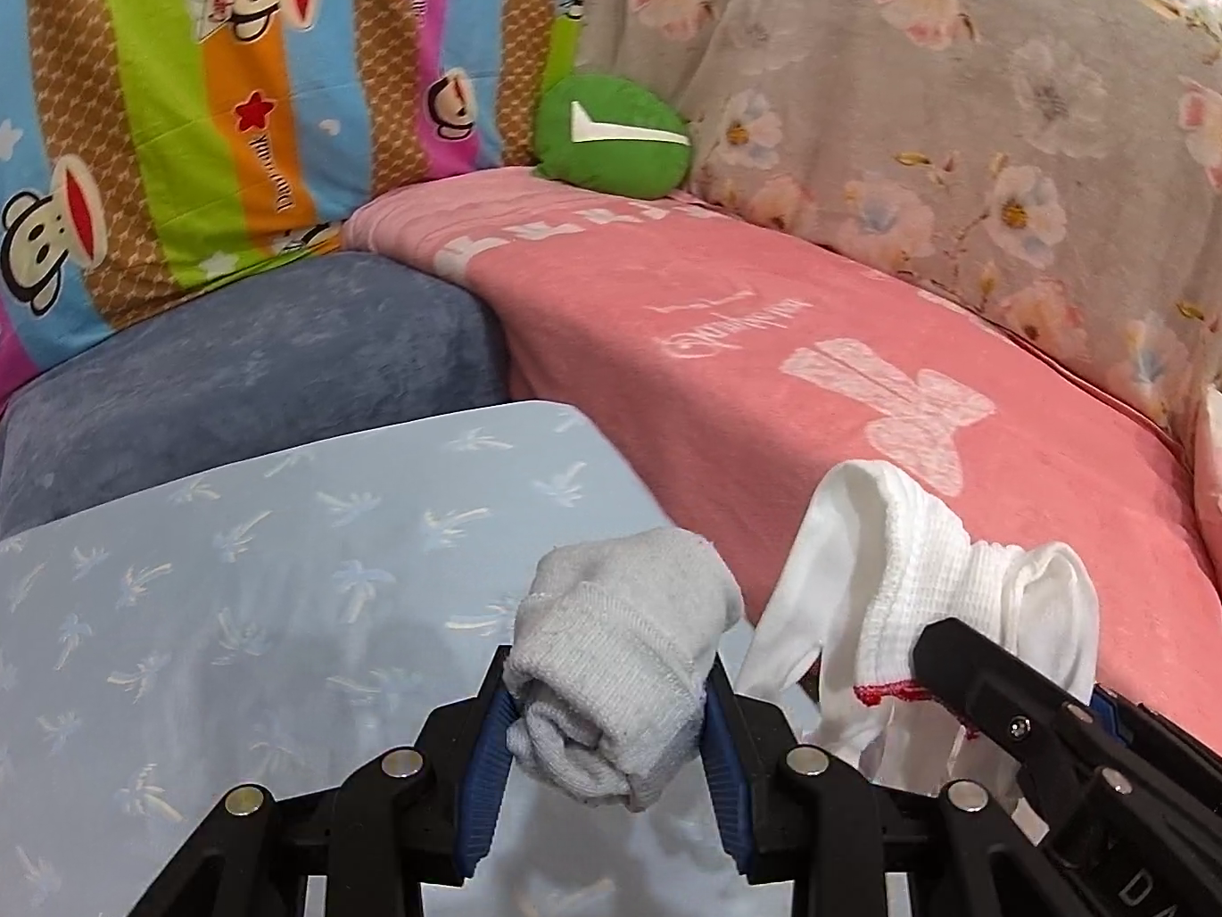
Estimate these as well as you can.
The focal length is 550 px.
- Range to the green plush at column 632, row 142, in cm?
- 95.2 cm.
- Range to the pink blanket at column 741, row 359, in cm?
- 50.5 cm.
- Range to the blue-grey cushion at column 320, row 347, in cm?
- 56.8 cm.
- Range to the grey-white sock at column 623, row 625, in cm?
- 9.3 cm.
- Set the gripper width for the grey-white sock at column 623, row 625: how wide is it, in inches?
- 1.4 in.
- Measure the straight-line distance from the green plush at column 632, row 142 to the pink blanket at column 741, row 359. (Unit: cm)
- 77.9 cm.
